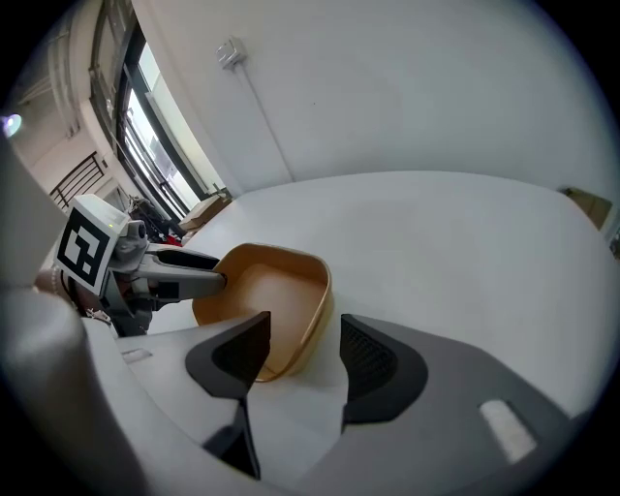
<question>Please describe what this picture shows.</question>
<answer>A wide-angle view past a gripper's open jaws shows a white table holding an empty tan bin, with a second gripper reaching in from the left.</answer>
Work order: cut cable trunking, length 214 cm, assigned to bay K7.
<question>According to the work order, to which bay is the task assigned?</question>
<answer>Bay K7</answer>
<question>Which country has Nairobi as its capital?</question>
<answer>Nairobi is the capital of Kenya.</answer>
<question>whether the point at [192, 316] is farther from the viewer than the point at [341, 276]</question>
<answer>yep</answer>
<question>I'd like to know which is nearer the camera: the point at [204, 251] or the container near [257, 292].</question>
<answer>the container near [257, 292]</answer>
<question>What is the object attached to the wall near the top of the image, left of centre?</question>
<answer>A plug with a white cable</answer>
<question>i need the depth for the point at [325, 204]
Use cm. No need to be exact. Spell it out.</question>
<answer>thirty centimetres</answer>
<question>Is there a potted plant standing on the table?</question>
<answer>No</answer>
